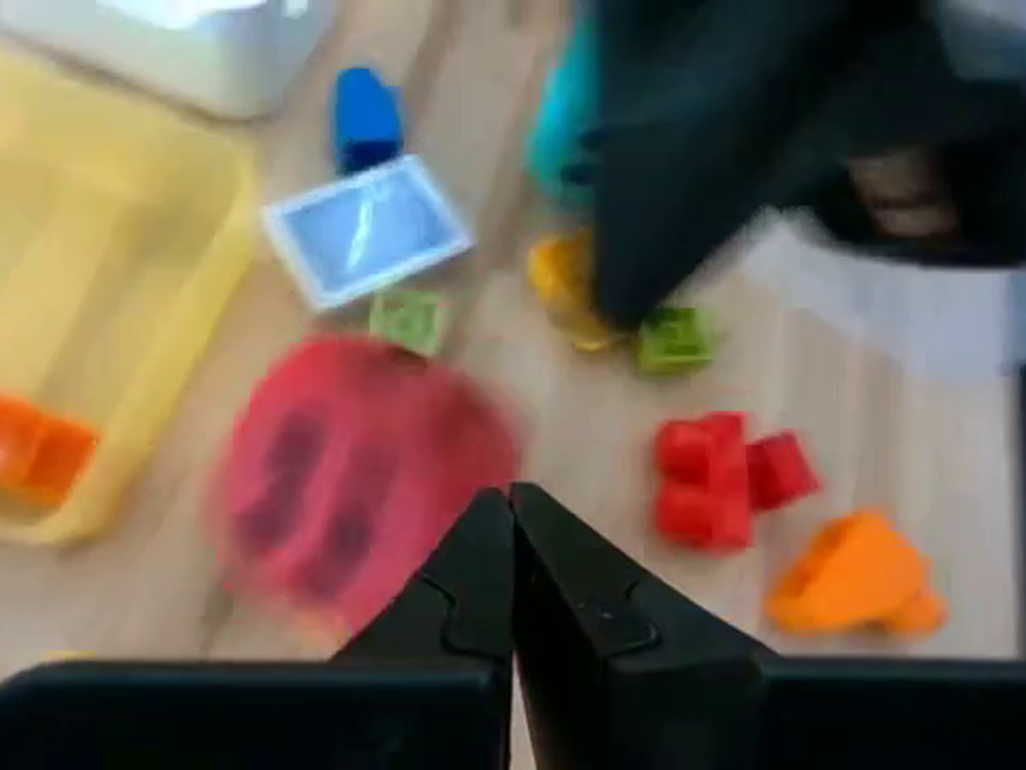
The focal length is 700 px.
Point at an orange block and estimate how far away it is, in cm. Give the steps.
Position in the image: (858, 584)
Endpoints: (857, 512), (857, 625)
Apparent span = 625 - 512 = 113 px
Real span ~ 5.2 cm
Depth = focal length * real span / apparent span = 700 * 5.2 / 113 = 32.2 cm
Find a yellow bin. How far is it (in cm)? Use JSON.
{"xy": [3, 214], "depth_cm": 34.3}
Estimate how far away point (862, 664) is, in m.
0.035
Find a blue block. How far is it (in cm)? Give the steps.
Position in the image: (368, 129)
Endpoints: (336, 120), (400, 120)
Apparent span = 400 - 336 = 64 px
Real span ~ 3.4 cm
Depth = focal length * real span / apparent span = 700 * 3.4 / 64 = 37.2 cm
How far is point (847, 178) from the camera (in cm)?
18.4
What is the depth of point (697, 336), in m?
0.358
